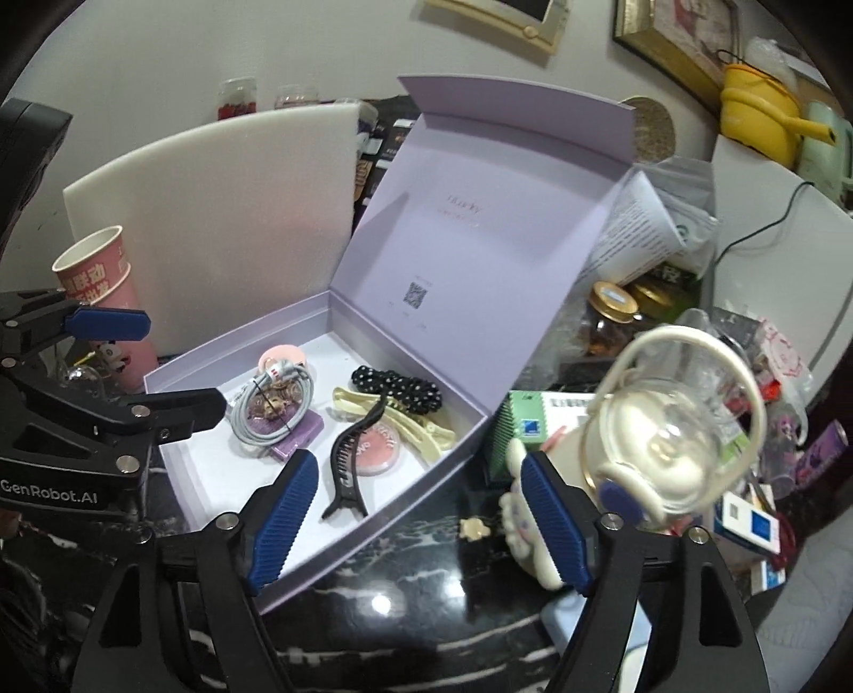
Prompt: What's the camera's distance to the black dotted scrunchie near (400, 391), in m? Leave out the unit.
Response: 0.281

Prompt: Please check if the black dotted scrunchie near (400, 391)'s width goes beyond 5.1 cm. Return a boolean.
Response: false

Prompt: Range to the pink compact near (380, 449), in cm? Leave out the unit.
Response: 26.4

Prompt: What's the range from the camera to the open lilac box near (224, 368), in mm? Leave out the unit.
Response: 294

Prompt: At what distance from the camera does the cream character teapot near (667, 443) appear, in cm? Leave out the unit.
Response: 11.7

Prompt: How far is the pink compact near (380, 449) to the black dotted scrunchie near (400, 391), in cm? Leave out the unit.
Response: 5.3

